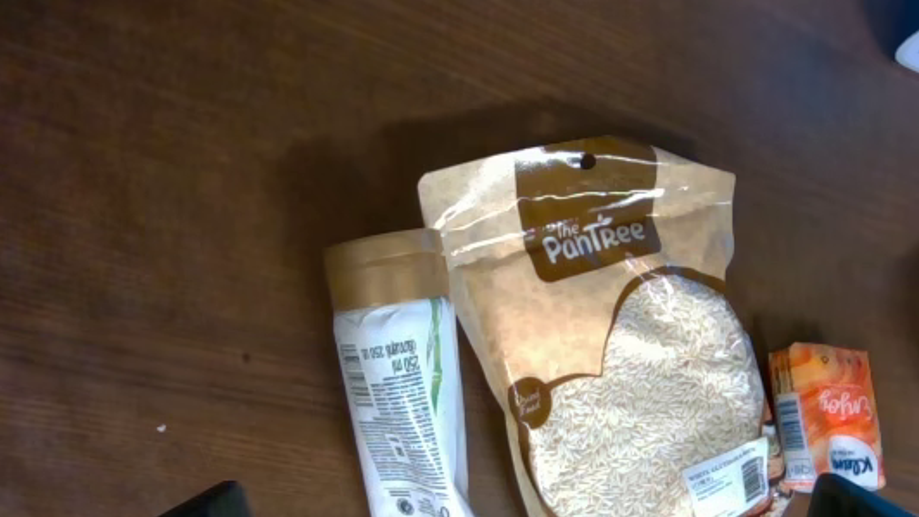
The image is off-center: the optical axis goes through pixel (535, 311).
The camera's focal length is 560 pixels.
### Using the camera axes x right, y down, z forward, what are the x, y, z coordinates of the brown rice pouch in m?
(0.025, -0.042, 0.271)

